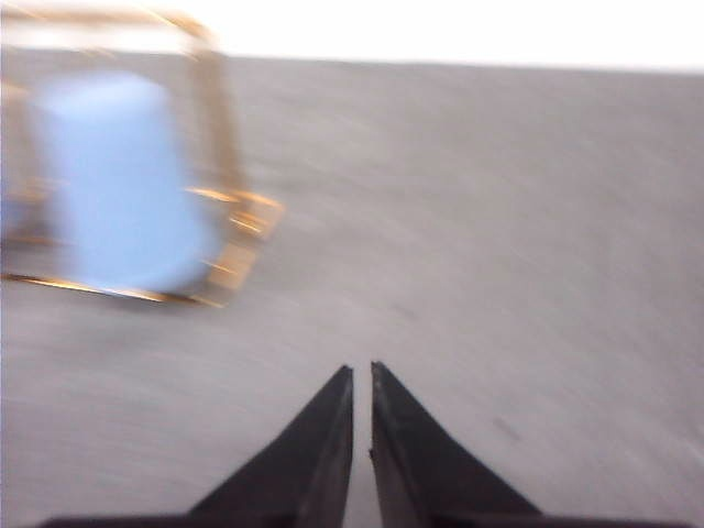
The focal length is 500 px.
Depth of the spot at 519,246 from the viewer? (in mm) Approximately 375 mm
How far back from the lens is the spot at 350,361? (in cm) Approximately 30 cm
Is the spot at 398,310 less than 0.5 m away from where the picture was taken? Yes
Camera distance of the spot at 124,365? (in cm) Approximately 31 cm
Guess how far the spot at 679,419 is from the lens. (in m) Approximately 0.27 m
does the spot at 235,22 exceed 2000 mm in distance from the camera No
